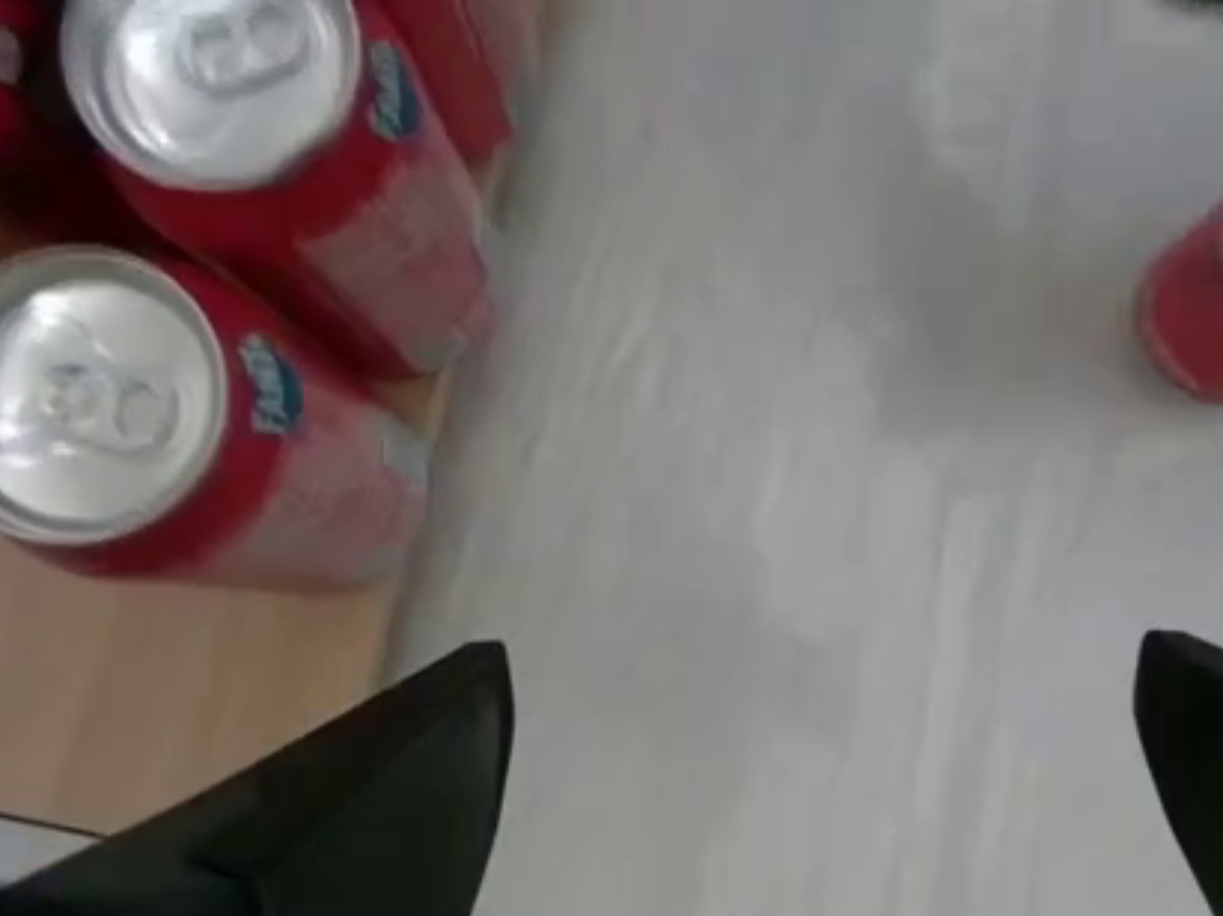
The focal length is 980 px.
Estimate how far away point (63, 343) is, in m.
0.178
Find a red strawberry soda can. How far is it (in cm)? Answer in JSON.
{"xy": [251, 105], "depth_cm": 17.5}
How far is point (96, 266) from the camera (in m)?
0.179
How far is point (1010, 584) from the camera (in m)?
0.343
